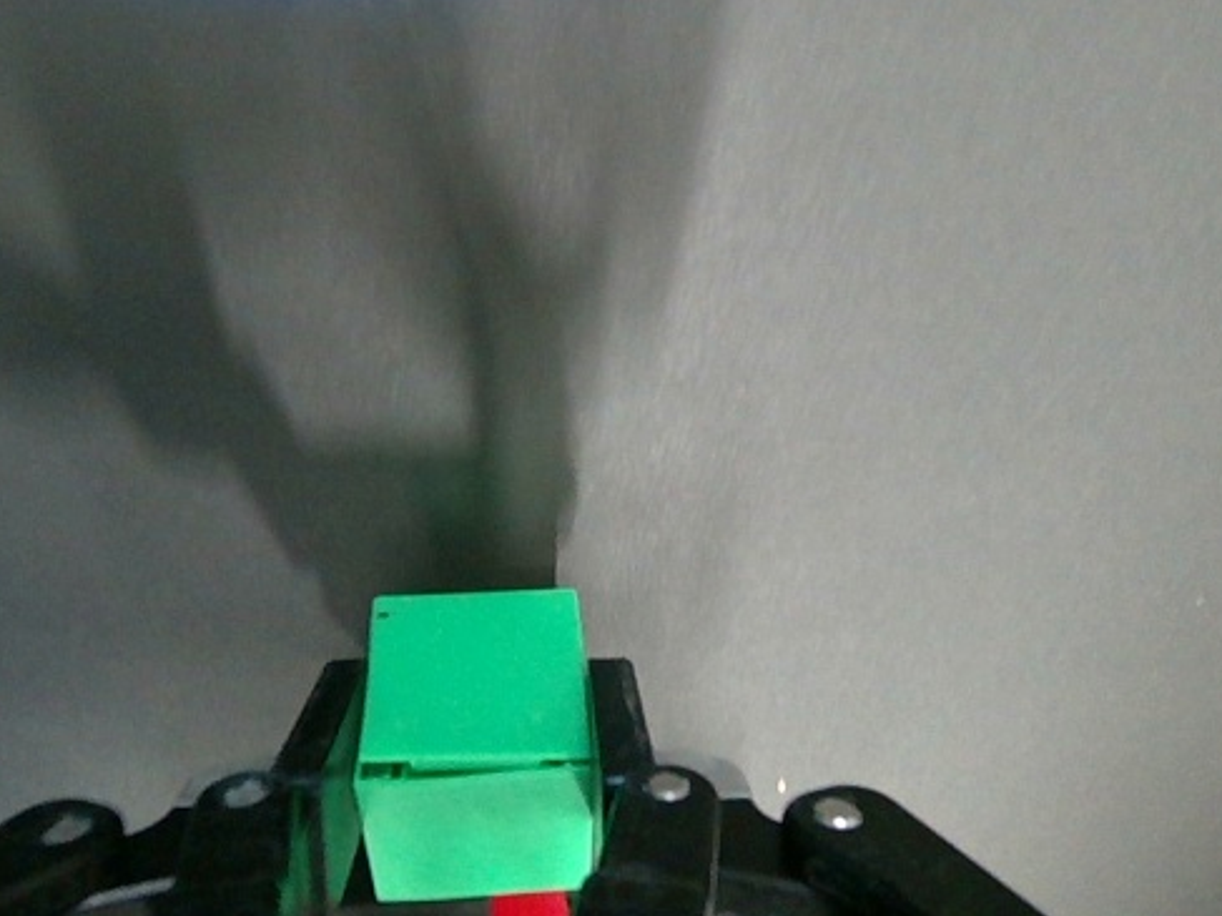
I'm about to grab the green cube. How wide is it? 3 cm
